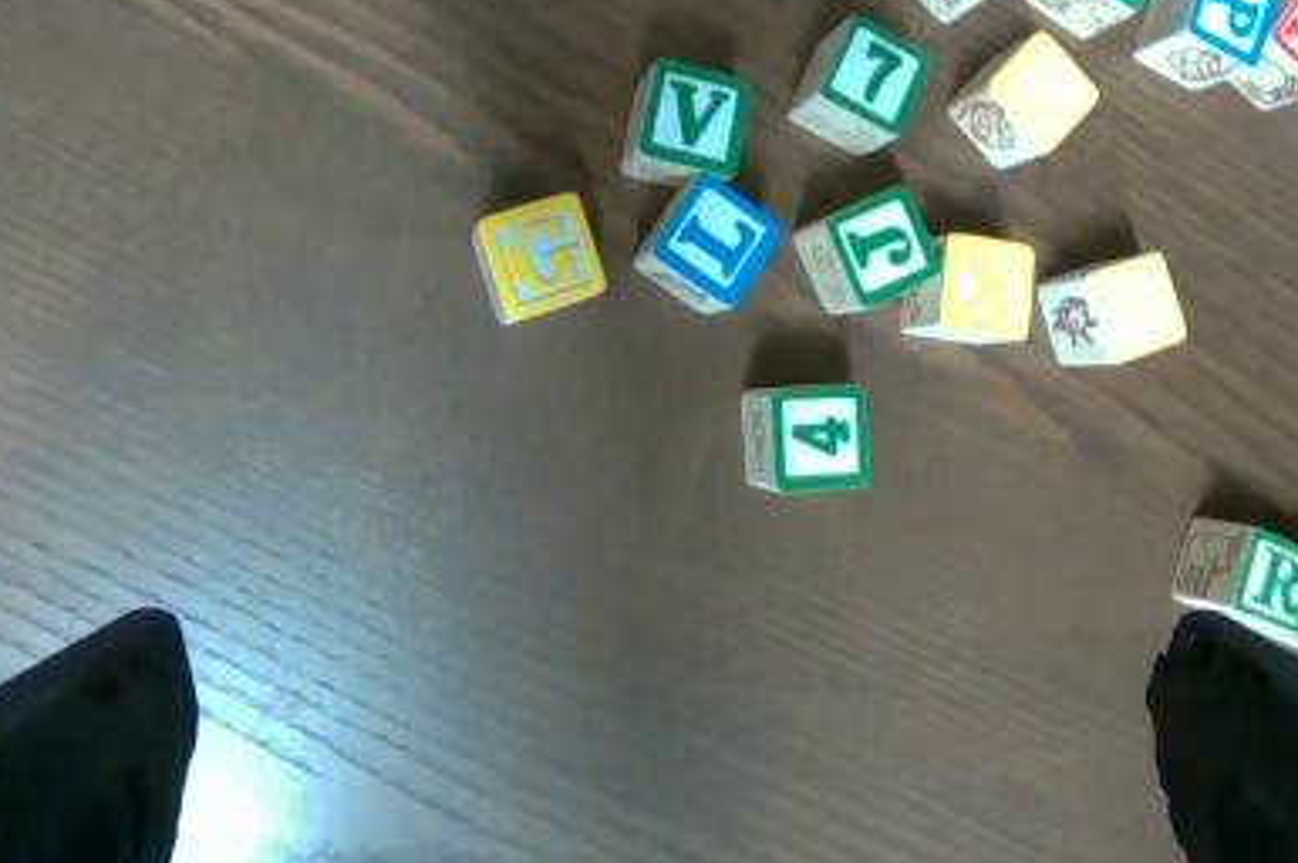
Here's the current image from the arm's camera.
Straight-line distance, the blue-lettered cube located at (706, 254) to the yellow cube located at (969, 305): 8.6 centimetres.
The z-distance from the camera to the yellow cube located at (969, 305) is 34.0 centimetres.
